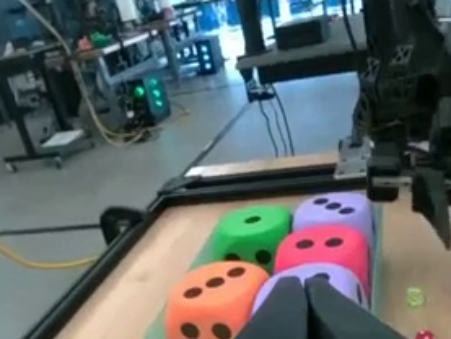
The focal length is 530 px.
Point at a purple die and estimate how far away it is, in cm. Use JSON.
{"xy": [337, 207], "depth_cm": 56.4}
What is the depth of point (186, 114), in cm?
522.1
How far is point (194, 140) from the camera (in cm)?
441.3
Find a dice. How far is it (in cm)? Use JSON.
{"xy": [207, 313], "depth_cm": 42.1}
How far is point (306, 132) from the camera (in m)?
3.470
